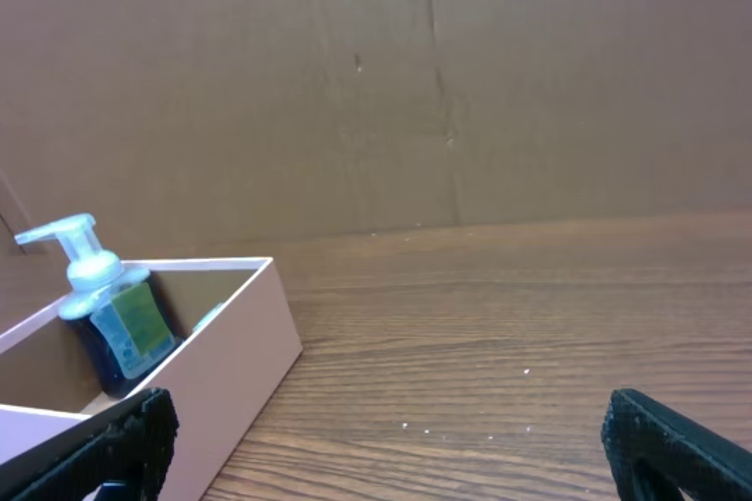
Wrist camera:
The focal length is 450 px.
L/R offset from the fingertips to the bottle (m) = left by 0.247
side offset from the gripper to the box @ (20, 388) (m) = left by 0.303
forward distance from the jaw tips along the gripper's pointing direction to the bottle (m) = 0.272
forward reach from the fingertips to the box (m) = 0.215
